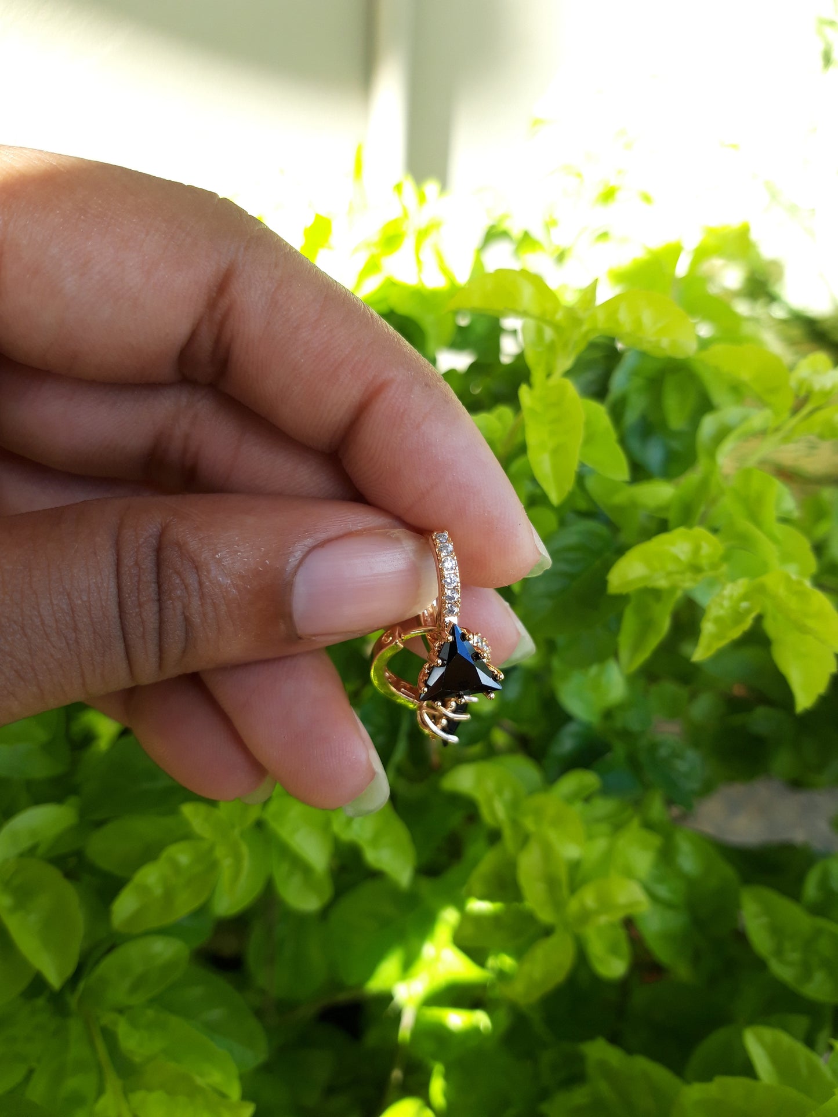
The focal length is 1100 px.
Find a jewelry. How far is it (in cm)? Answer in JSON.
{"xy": [445, 655], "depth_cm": 11.1}
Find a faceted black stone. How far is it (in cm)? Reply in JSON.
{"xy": [458, 672], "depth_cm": 11.0}
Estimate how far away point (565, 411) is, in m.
0.112
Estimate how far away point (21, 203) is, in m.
0.114
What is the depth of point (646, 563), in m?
0.110
